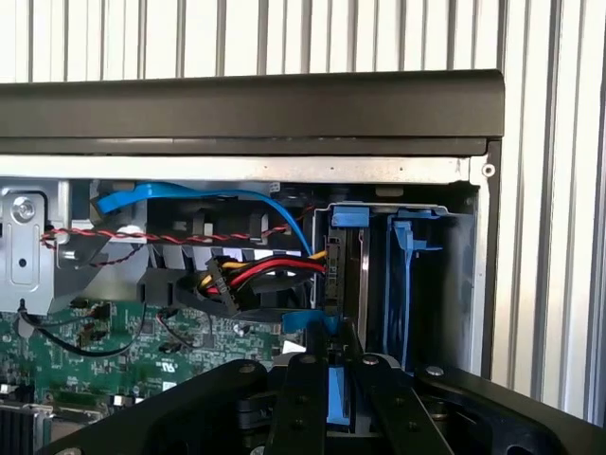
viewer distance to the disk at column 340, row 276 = 17.6 cm.
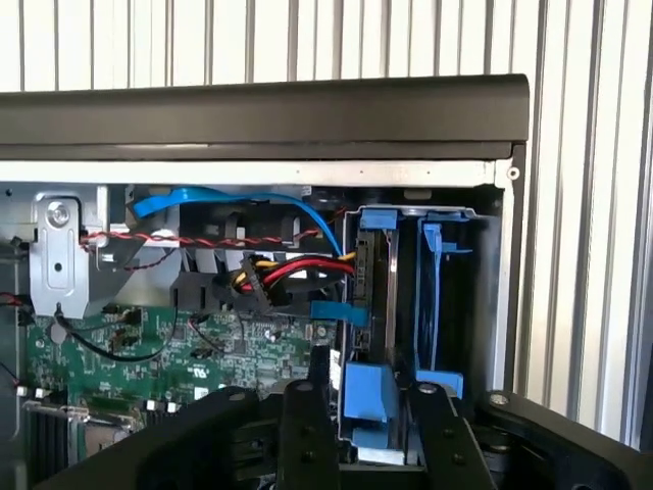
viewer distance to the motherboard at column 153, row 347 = 37.0 cm.
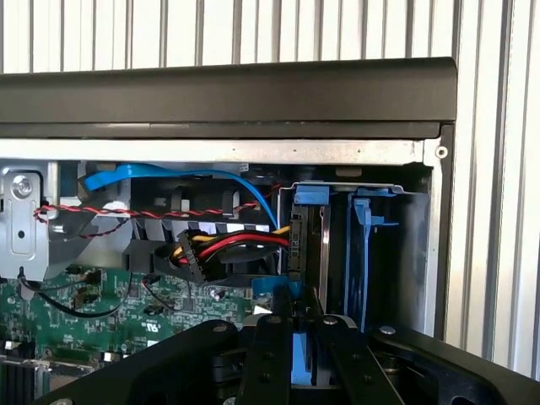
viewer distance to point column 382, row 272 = 20.3 cm.
